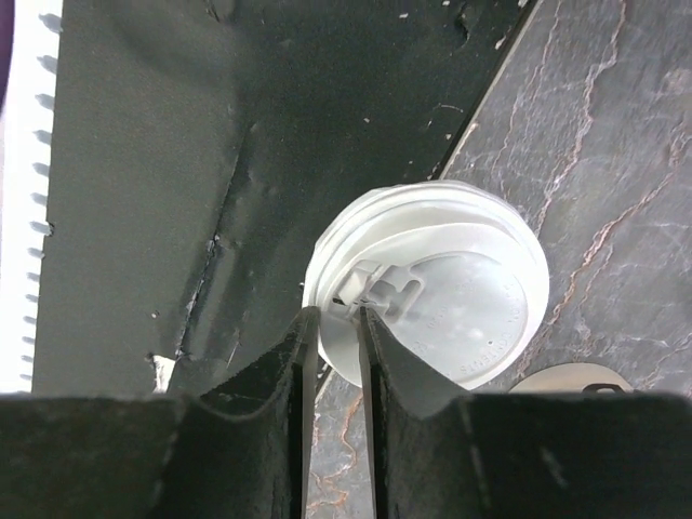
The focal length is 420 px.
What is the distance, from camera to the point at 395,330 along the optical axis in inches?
5.71

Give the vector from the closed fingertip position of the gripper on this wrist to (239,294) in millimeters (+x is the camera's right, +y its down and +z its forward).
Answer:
(-37, -8, 9)

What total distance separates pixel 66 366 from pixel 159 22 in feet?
0.458

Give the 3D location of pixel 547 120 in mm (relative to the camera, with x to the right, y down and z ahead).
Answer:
(63, -43, 130)

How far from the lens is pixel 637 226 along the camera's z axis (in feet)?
0.485

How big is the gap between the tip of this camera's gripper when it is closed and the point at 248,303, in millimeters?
37

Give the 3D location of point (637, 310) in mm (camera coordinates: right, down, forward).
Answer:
(116, 20, 166)

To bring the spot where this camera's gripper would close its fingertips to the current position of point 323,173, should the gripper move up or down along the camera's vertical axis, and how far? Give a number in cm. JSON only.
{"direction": "up", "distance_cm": 4.9}

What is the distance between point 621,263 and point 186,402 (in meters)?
0.168

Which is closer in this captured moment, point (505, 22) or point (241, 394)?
point (241, 394)

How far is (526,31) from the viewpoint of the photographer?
4.66 inches

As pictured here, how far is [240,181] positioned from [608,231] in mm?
129

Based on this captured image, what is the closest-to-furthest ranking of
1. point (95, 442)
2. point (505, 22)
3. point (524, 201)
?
point (95, 442), point (505, 22), point (524, 201)

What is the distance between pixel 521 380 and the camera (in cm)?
18.4

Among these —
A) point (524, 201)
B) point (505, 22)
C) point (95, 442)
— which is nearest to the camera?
point (95, 442)

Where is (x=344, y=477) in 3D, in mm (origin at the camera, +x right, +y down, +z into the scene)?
(0, 112, 217)

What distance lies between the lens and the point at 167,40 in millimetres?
115

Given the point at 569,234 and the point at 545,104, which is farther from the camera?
the point at 569,234

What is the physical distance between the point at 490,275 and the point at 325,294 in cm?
5.2

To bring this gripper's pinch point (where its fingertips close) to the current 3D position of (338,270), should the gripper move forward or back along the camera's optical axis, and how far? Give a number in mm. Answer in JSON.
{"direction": "back", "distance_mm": 18}

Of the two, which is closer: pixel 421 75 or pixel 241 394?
pixel 241 394

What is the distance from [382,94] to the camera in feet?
0.408

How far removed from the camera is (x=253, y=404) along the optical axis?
0.069 metres

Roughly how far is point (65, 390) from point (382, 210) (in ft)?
0.518

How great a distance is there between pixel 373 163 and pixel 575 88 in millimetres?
64

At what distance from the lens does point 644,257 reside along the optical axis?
0.154m

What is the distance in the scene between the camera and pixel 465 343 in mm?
148
